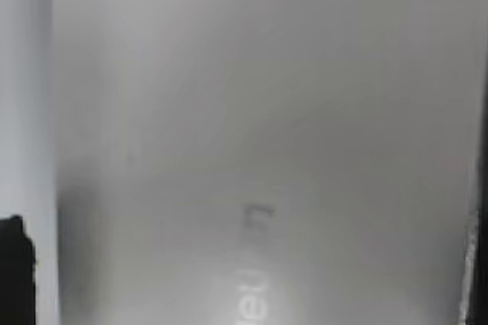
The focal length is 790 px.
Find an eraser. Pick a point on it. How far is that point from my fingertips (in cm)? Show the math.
Where the fingertips would meet: at (251, 267), depth ≈ 12.1 cm
Eraser: at (272, 162), depth ≈ 12.1 cm
Forward = object depth - fingertip depth = 12.1 - 12.1 = 0.0 cm
Right of the fingertips ≈ 0.3 cm
Down from the fingertips ≈ -1.6 cm
Total distance = √(forward² + right² + down²) = √(0.0² + 0.3² + (-1.6)²) = 1.6 cm
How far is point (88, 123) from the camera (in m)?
0.122
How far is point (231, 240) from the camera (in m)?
0.124
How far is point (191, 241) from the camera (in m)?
0.125
